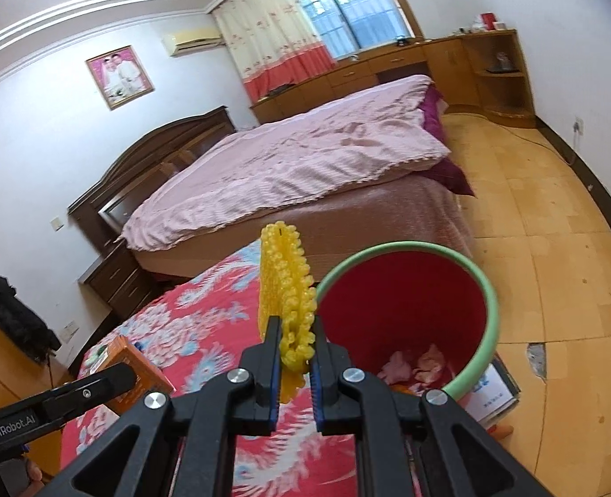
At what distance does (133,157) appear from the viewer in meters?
1.953

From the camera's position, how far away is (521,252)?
812 millimetres

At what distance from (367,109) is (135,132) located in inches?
80.36

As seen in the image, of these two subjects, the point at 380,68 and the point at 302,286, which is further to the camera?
the point at 380,68

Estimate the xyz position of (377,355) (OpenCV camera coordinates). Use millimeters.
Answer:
(132, 193, 456)

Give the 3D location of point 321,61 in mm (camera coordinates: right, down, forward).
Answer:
(211, -2225, 2694)

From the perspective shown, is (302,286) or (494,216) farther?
(494,216)

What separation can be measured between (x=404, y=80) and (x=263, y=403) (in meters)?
2.248

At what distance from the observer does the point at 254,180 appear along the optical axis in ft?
3.485

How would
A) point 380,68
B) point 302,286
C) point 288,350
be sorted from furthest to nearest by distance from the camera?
point 380,68
point 302,286
point 288,350

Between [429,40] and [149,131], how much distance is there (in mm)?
2888

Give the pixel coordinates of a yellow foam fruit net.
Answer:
(287,292)

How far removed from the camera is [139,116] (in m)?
2.010

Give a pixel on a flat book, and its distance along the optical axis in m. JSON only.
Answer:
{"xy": [491, 395], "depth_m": 0.333}

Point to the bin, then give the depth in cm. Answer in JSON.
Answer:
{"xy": [407, 301], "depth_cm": 40.4}

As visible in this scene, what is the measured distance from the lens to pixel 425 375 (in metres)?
0.408

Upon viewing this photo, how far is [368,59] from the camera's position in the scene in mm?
2324

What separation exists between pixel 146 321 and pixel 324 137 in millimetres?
1033

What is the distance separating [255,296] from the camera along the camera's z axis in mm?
387

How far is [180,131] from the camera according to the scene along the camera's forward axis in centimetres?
235.3
